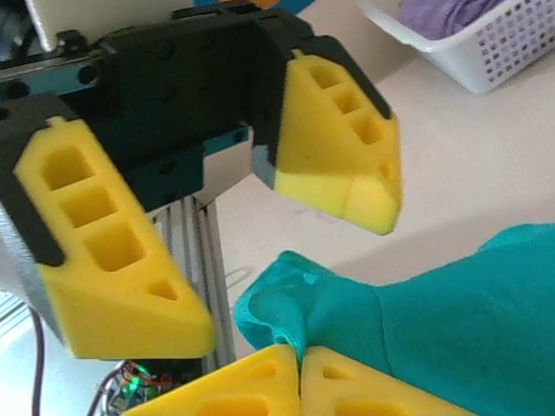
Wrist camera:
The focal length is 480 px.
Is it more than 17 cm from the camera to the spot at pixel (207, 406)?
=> no
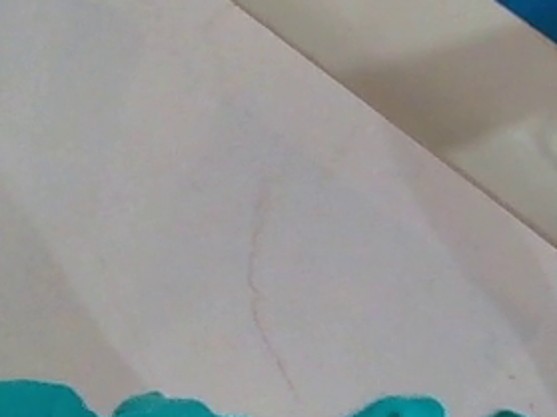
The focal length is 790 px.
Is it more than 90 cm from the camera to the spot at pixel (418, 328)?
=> no
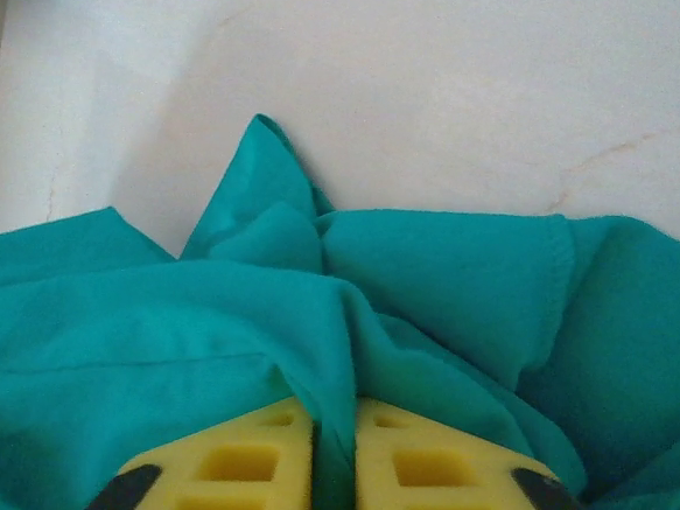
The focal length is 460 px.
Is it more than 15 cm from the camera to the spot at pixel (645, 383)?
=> no
